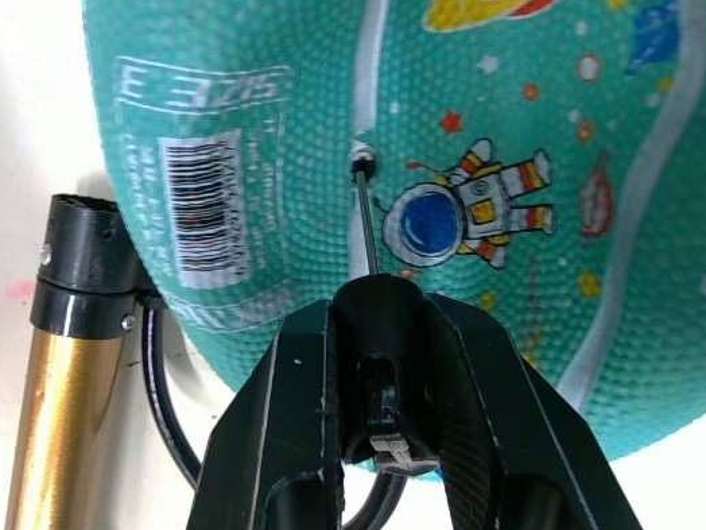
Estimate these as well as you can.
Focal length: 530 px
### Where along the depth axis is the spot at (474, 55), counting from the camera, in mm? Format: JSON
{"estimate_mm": 109}

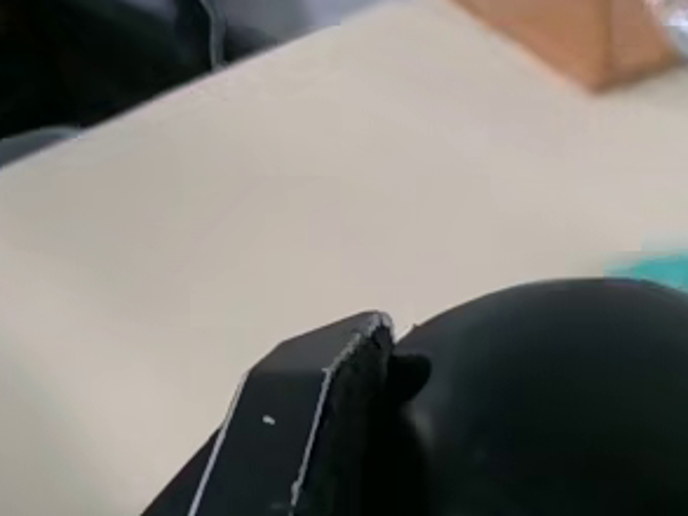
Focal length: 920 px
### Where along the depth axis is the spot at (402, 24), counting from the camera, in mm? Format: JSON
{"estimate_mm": 833}

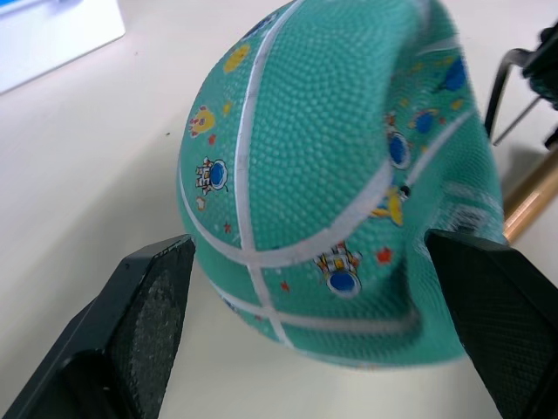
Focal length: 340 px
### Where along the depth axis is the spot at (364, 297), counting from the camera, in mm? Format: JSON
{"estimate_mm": 90}

